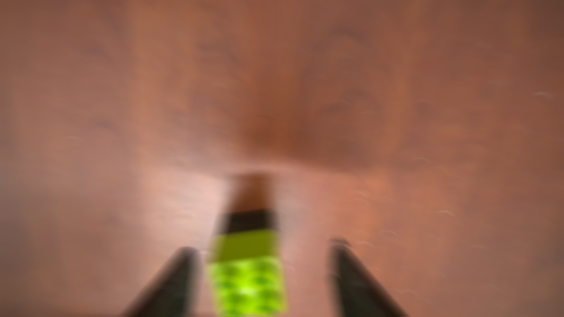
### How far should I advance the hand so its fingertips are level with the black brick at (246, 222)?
Approximately 2.9 cm

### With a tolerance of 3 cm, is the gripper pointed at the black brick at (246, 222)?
Yes

